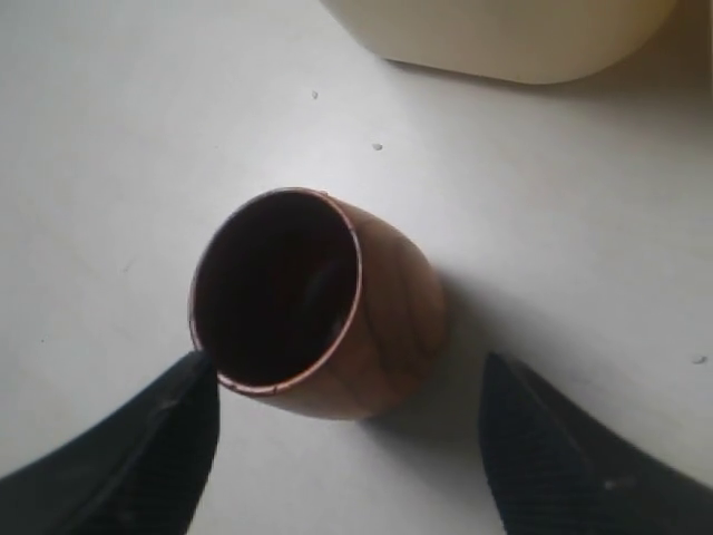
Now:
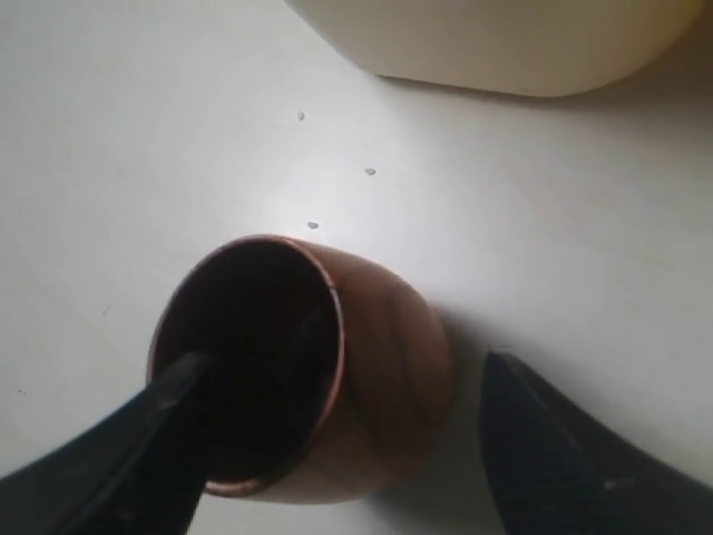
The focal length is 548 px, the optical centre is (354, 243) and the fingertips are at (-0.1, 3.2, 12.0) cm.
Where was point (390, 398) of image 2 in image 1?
[396, 325]
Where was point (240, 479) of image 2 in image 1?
[261, 384]
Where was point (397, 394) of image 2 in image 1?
[401, 323]
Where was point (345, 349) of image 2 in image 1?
[363, 278]
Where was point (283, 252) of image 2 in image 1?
[309, 201]
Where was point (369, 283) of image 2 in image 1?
[382, 231]
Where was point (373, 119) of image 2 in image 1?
[381, 100]
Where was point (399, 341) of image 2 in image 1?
[405, 280]
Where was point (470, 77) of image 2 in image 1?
[471, 63]
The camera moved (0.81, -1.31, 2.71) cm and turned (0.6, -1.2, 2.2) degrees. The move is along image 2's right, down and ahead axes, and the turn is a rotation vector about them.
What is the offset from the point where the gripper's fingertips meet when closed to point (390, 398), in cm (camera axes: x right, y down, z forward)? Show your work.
Match in image 1: (396, 325)
Lens distortion: small
With the camera's turn undone = (396, 325) rotated by (-0.6, 1.2, -2.2) degrees = (411, 329)
Parallax in y = 329 - 398 = -69 px
Pixels from centre = 329 - 243 = 86 px
Depth = (focal length * move down - pixels from centre * move ahead) / parallax = (548 * (-1.31) - 86 * 2.71) / (-69) = (-717.88 - 233.06) / (-69) = -950.94 / (-69) = 13.8 cm
Right of the camera = (x - centre x) * depth / focal length = (390 - 354) * 13.8 / 548 = 0.9 cm
Down from the camera = (y - centre y) * depth / focal length = (398 - 243) * 13.8 / 548 = 3.9 cm
From the fingertips = (right, down, depth) - fingertips = (0.9, 3.9, 13.8) - (-0.1, 3.2, 12.0) = (1.0, 0.7, 1.8) cm
Between the fingers? maybe
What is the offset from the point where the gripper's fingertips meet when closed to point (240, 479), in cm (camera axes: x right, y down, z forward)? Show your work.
Match in image 1: (261, 384)
Lens distortion: small
With the camera's turn undone = (261, 384) rotated by (-0.6, 1.2, -2.2) degrees = (278, 393)
Parallax in y = 393 - 479 = -86 px
Pixels from centre = 393 - 243 = 150 px
Depth = (focal length * move down - pixels from centre * move ahead) / parallax = (548 * (-1.31) - 150 * 2.71) / (-86) = (-717.88 - 406.5) / (-86) = -1124.38 / (-86) = 13.1 cm
Right of the camera = (x - centre x) * depth / focal length = (240 - 354) * 13.1 / 548 = -2.7 cm
Down from the camera = (y - centre y) * depth / focal length = (479 - 243) * 13.1 / 548 = 5.6 cm
From the fingertips = (right, down, depth) - fingertips = (-2.7, 5.6, 13.1) - (-0.1, 3.2, 12.0) = (-2.6, 2.4, 1.1) cm
Between the fingers? no
